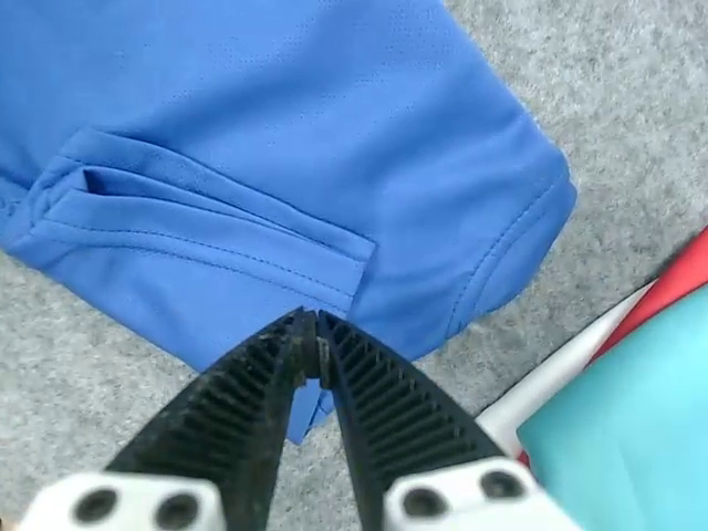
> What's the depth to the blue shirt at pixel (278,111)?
Its depth is about 16.8cm.
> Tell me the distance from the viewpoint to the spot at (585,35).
18.9cm.
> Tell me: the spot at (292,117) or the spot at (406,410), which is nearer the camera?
The spot at (406,410) is nearer the lens.
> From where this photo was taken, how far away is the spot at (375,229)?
I'd say 18.1cm.
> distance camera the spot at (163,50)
The camera is 15.8cm from the spot at (163,50).
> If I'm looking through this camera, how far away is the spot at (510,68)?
Maybe 18.7cm.
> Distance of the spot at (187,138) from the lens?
Roughly 16.6cm.
